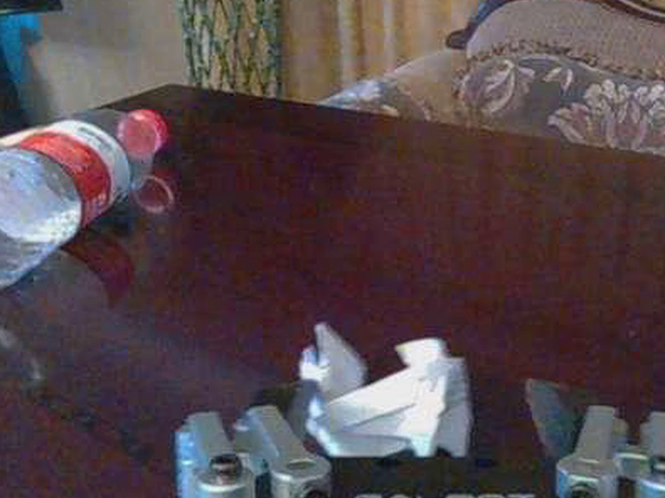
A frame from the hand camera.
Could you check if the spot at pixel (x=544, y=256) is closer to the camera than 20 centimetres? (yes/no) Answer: no
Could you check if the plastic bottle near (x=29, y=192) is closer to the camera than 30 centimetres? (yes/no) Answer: no
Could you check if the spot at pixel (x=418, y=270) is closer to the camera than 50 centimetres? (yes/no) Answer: yes
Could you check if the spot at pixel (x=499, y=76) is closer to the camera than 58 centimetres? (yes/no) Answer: no
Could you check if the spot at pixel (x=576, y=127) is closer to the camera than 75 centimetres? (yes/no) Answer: no
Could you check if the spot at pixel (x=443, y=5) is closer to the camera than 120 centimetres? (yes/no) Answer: no
